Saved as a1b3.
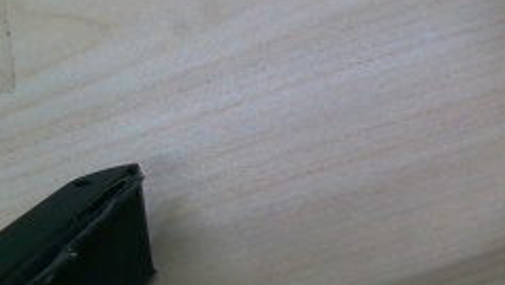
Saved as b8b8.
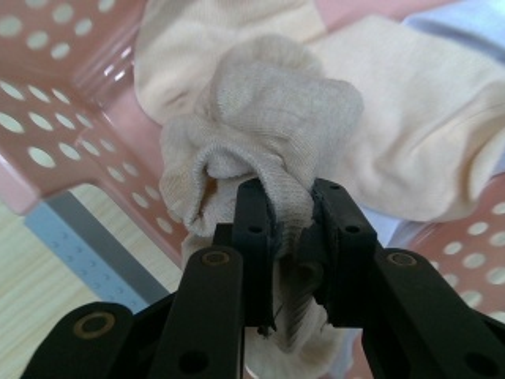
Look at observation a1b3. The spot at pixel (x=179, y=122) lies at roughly 11.2 cm from the camera.
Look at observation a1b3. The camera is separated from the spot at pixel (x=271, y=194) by 10.4 cm.
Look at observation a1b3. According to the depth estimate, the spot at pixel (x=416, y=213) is 9.7 cm from the camera.
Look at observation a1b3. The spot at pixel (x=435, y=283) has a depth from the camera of 9.2 cm.
